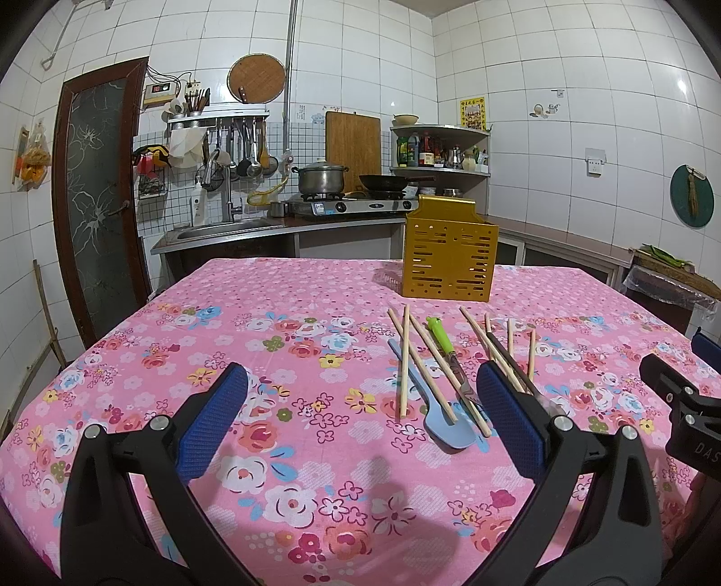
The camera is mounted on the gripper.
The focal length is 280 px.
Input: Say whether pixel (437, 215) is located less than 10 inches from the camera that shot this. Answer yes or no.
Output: no
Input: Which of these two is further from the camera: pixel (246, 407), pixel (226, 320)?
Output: pixel (226, 320)
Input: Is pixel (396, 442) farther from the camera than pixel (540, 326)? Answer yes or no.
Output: no
